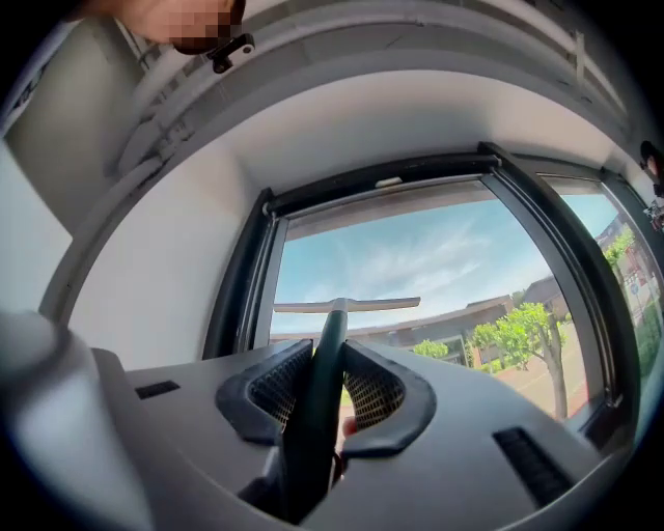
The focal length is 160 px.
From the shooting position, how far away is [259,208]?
50.1 centimetres

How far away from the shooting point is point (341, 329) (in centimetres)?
12.2

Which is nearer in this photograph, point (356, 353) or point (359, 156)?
point (356, 353)

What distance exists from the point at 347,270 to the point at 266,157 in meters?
0.486

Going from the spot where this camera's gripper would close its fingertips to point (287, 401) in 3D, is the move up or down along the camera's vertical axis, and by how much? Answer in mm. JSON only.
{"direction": "down", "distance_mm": 32}

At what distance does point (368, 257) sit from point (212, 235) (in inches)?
16.33

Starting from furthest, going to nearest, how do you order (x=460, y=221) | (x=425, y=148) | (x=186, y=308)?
(x=425, y=148) → (x=460, y=221) → (x=186, y=308)

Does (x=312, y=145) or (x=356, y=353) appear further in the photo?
(x=312, y=145)

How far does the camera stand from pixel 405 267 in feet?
1.200

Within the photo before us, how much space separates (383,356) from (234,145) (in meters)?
0.680

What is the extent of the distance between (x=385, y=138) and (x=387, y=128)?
0.036 meters

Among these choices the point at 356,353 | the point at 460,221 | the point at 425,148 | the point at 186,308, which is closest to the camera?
the point at 356,353

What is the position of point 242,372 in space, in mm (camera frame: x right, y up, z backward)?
(-38, -49, -56)

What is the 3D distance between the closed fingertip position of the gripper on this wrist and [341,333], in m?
0.021

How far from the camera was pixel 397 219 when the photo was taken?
45.0cm

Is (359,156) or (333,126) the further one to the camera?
(359,156)

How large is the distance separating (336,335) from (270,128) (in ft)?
1.956

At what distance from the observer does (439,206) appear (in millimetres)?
423

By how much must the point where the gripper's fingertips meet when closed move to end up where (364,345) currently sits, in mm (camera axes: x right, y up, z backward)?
(30, -2, 11)

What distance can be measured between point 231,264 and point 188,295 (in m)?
0.135

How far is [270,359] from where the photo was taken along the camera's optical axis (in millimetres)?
72

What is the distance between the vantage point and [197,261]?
0.294 meters

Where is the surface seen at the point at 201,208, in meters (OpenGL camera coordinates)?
(-0.319, 0.135, -0.318)

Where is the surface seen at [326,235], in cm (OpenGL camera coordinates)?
(-1.0, 8.8, -50.6)

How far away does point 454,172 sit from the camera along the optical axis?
0.366 m

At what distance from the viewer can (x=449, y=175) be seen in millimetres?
374

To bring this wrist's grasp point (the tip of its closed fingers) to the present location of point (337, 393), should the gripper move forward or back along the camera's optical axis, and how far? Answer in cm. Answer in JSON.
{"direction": "back", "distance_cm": 2.9}
